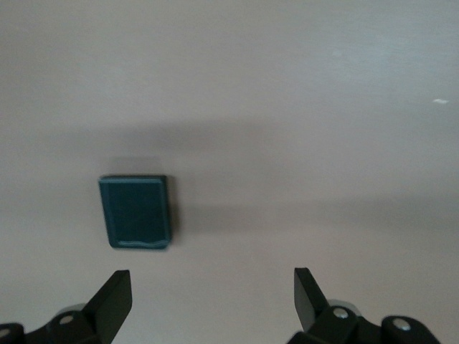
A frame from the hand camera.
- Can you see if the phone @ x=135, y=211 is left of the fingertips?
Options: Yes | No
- Yes
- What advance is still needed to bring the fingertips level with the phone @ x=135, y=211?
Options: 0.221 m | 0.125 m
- 0.125 m
